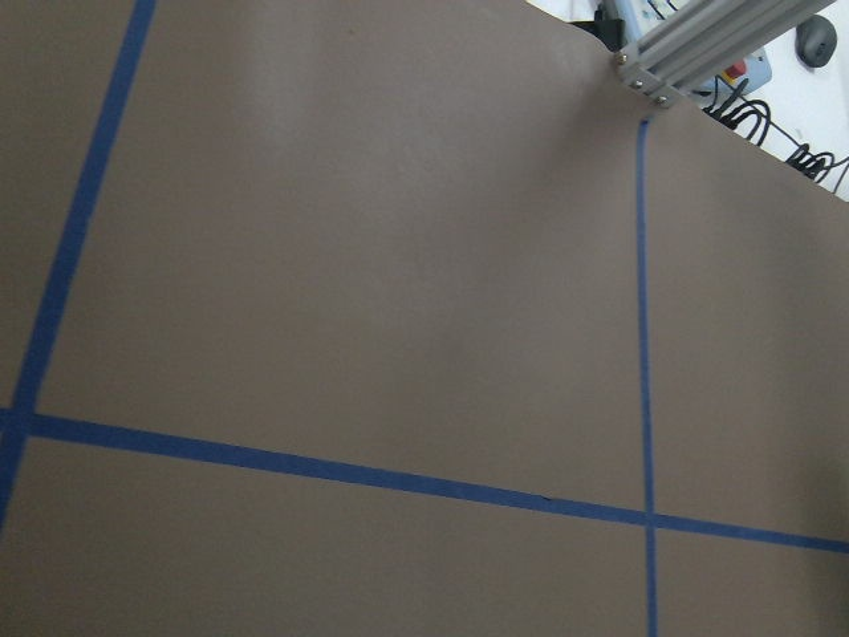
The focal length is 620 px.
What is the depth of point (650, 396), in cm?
48.3
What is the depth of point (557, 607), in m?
0.393
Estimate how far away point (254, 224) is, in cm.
34.9
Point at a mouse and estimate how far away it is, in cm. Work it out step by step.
Position in the image: (815, 33)
Opposite edges: (796, 41), (836, 41)
Size in pixels = 836 - 796 = 40 px
True size ≈ 6.9 cm
Distance = focal length * true size / size in pixels = 620 * 6.9 / 40 = 107.0 cm
